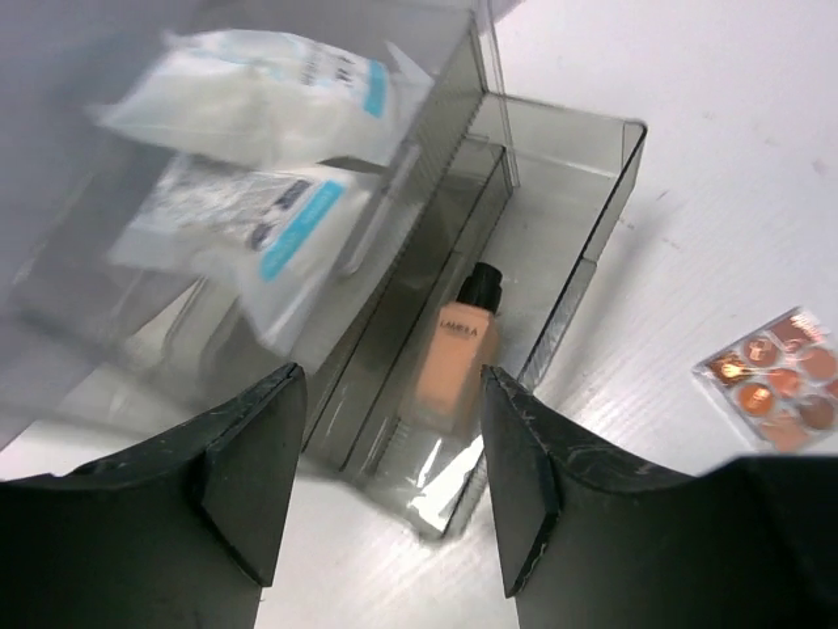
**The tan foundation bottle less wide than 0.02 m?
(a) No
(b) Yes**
(a) No

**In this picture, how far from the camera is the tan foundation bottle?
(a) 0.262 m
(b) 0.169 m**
(a) 0.262 m

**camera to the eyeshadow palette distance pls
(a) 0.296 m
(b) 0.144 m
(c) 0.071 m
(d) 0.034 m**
(a) 0.296 m

